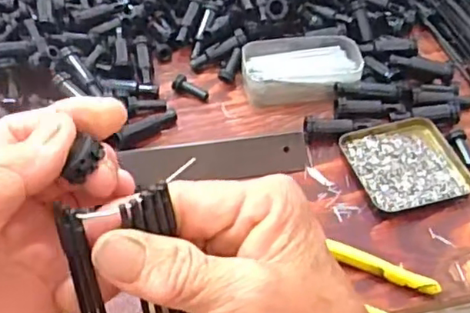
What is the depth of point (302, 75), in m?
0.585
